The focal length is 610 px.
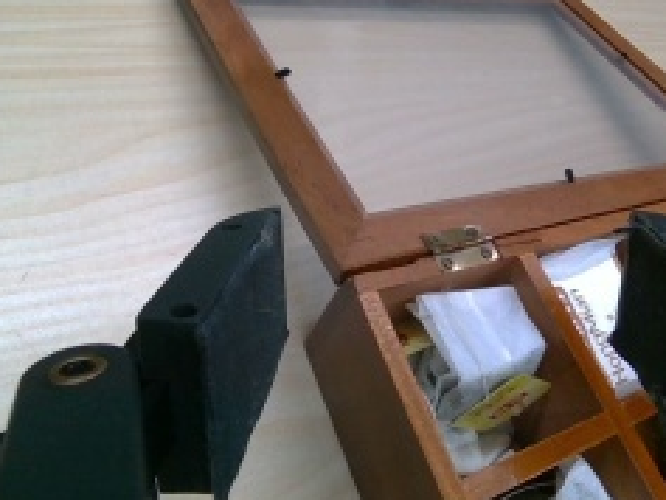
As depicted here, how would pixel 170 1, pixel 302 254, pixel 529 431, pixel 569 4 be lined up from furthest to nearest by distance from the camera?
pixel 569 4 → pixel 170 1 → pixel 302 254 → pixel 529 431

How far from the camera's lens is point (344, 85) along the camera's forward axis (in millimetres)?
281

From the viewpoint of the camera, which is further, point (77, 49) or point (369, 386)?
point (77, 49)

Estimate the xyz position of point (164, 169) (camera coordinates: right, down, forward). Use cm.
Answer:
(-6.3, -3.1, 24.0)

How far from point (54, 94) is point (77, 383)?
0.20 m

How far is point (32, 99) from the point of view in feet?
0.78

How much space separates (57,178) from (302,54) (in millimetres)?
119

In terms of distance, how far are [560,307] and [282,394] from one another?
0.316 ft

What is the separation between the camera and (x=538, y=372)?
7.74 inches

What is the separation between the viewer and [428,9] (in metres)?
0.34

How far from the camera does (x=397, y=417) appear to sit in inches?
6.54

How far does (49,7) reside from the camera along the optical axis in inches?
10.42

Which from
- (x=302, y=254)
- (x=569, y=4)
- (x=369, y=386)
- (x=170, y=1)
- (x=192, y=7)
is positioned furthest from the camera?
(x=569, y=4)

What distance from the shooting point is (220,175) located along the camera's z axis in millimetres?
246

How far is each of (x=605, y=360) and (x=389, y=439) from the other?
91mm

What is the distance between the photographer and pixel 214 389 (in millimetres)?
75

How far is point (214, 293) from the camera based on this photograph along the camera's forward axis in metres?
0.08

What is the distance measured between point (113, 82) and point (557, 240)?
185mm

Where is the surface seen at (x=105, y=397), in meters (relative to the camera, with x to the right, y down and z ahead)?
(-0.023, 0.015, 0.066)

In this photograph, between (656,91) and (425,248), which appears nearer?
(425,248)

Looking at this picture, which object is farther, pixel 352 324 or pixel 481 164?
pixel 481 164

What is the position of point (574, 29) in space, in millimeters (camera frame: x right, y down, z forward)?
(153, -139, 365)

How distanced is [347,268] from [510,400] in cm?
6.7
